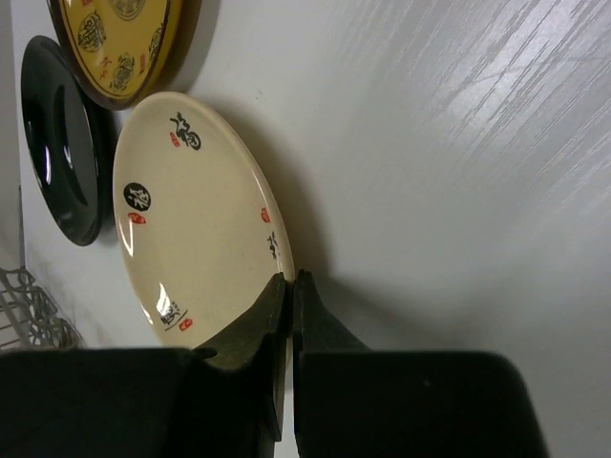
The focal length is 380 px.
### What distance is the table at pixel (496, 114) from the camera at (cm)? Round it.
9 centimeters

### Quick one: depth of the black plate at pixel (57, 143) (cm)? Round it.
29 centimeters

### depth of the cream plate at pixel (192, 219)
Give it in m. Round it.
0.19 meters

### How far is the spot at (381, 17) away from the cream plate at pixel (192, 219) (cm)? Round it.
13 centimeters

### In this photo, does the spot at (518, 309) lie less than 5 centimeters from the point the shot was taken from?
no

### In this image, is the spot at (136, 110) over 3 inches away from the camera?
yes

